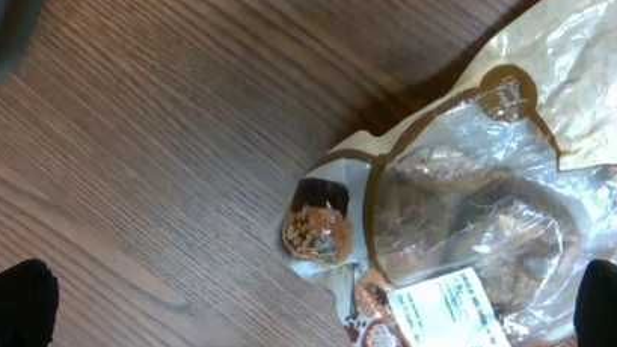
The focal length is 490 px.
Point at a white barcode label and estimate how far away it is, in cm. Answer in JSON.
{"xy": [451, 328], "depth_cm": 20.9}
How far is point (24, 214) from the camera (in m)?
0.277
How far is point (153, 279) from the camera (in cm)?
26.9
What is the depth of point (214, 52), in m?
0.235
